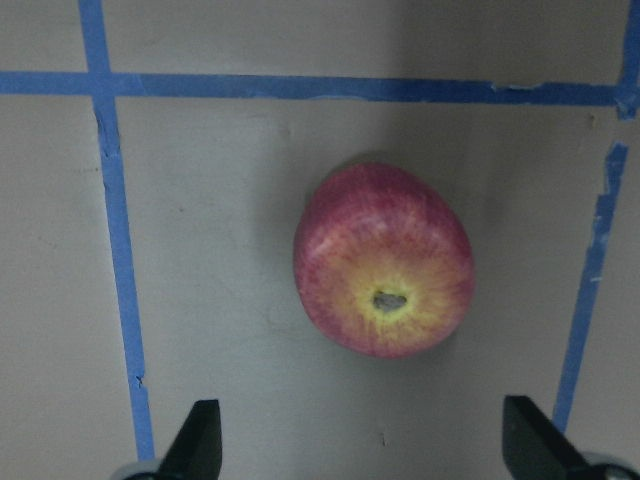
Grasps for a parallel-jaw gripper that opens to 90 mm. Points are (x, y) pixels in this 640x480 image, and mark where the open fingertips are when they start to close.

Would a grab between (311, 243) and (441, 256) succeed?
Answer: No

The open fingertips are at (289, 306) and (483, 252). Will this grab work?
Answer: Yes

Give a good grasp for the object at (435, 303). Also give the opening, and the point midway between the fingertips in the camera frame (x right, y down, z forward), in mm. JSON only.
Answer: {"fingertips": [[280, 287], [480, 216]], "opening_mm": 90, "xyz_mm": [24, 5, 198]}

